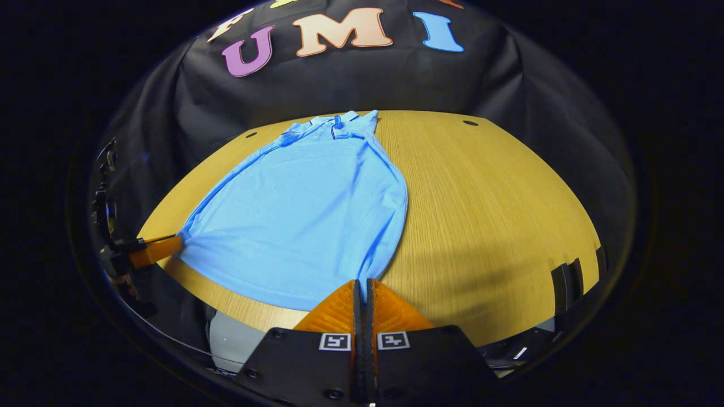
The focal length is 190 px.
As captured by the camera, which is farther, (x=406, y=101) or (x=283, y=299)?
(x=406, y=101)

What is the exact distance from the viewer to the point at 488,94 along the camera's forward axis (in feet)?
1.520

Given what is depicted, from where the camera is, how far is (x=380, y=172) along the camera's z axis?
0.281m

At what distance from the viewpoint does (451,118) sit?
509 millimetres

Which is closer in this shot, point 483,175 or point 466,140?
point 483,175

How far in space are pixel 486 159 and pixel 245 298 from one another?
1.541ft

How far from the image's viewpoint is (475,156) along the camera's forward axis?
302 mm

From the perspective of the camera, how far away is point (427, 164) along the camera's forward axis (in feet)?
0.945

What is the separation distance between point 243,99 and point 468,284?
1000 mm

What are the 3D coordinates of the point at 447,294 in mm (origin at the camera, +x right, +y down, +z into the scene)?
(77, 89, 132)

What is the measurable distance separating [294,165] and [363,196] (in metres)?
0.178

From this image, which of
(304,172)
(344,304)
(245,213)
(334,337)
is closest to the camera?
(334,337)

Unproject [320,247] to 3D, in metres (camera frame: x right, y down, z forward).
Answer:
(-0.045, 0.048, 0.187)

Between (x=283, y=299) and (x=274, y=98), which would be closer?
(x=283, y=299)

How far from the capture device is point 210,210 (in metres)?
0.258

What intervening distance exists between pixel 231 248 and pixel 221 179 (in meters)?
0.274

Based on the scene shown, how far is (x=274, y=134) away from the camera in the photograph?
0.531 meters

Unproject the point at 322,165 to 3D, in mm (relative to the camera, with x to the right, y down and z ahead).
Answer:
(-72, -86, 313)

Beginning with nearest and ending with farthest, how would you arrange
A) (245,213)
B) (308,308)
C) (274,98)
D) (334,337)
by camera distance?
1. (334,337)
2. (308,308)
3. (245,213)
4. (274,98)

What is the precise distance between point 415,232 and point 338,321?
13.5cm

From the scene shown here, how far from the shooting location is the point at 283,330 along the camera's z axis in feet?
0.205

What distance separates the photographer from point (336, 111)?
638 mm

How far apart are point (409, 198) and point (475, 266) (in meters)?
0.128
